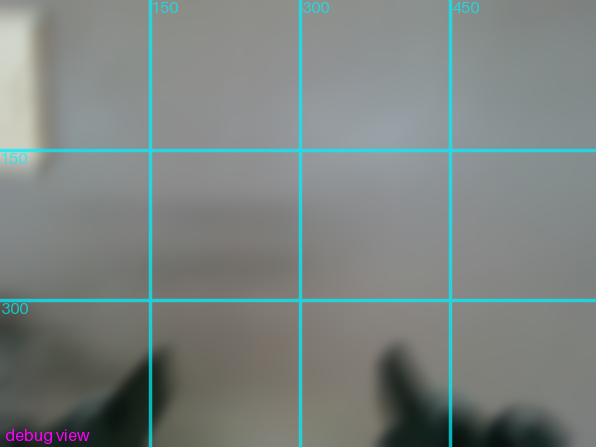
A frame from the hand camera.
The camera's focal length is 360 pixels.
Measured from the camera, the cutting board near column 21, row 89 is 569 mm away.
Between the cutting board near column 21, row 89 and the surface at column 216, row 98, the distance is 311 mm.
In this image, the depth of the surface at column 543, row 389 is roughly 632 mm.
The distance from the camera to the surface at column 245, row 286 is 621 mm.
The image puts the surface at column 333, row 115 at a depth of 571 mm.
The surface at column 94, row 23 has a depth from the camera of 561 mm.
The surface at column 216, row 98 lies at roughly 573 mm from the camera.
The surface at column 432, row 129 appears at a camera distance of 569 mm.
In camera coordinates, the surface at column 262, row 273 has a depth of 617 mm.
